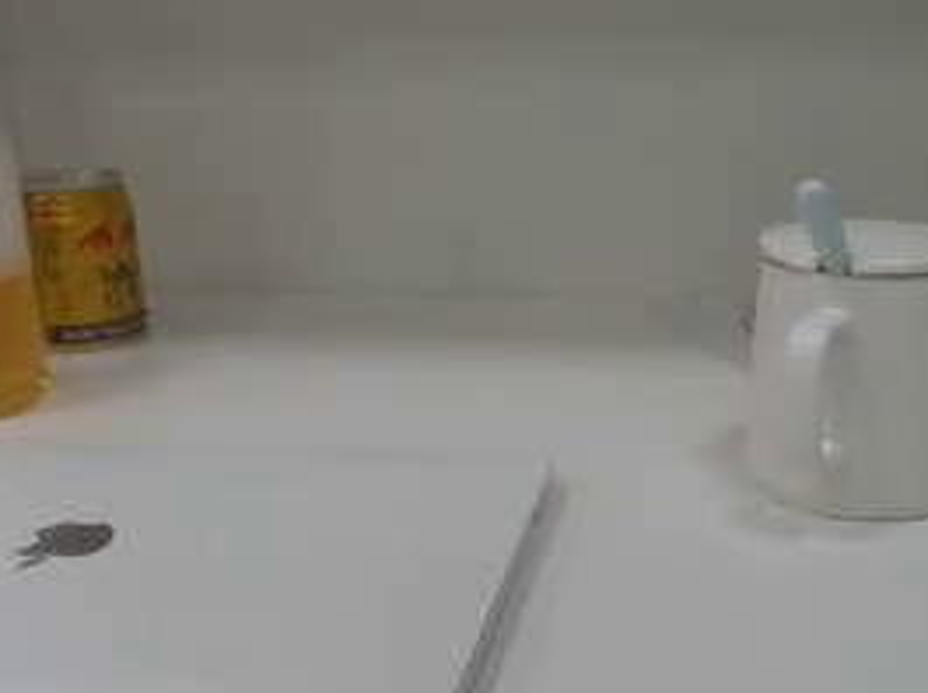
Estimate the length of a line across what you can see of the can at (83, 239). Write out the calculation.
Real size ≈ 8.9 cm
Opposite edges: (73, 171), (98, 341)
Apparent size = √((98 − 73)² + (341 − 171)²) = 172 px
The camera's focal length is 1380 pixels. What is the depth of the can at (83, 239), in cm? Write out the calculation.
Depth = focal length × real size / apparent size = 1380 × 8.9 / 172 = 71.4 cm
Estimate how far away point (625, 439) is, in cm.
59.3
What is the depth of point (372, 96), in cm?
80.9
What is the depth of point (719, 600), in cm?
44.6
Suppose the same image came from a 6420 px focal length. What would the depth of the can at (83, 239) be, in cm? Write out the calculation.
Depth = focal length × real size / apparent size = 6420 × 8.9 / 172 = 332.2 cm
